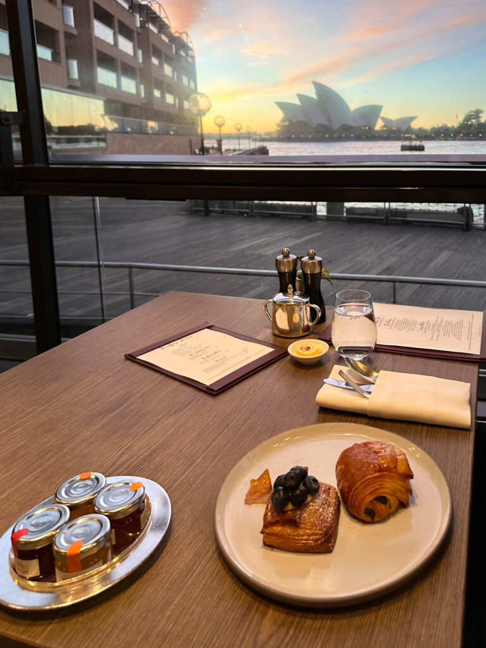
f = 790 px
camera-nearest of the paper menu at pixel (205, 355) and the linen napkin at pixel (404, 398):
linen napkin
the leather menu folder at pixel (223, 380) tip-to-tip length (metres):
0.277
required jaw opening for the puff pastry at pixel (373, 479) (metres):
0.093
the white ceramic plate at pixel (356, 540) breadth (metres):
0.278
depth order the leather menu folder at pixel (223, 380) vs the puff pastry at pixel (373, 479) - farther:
leather menu folder
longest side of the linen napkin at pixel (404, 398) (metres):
0.224
